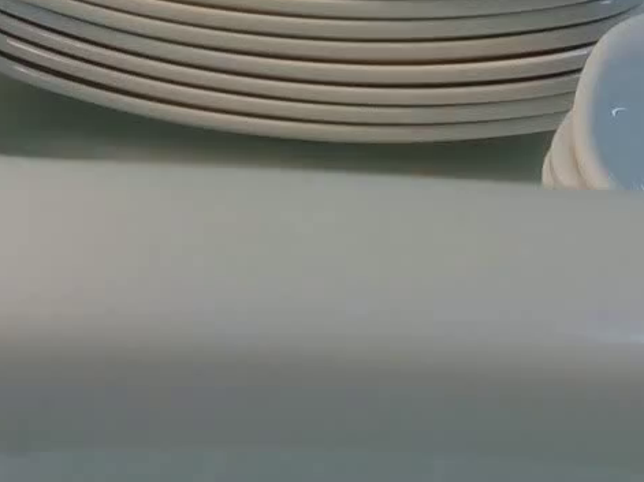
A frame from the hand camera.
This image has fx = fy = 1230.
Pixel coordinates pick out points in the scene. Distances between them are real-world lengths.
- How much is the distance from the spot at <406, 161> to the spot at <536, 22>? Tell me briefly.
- Close to 6.9 centimeters.
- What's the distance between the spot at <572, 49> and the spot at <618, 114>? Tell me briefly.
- About 10.3 centimeters apart.
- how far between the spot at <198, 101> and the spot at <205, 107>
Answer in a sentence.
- I'd say 0.3 centimeters.
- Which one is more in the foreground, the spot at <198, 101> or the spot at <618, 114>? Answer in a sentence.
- Pretty sure it's the spot at <618, 114>.
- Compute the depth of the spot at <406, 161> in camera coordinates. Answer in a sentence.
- I'd say 41.0 centimeters.
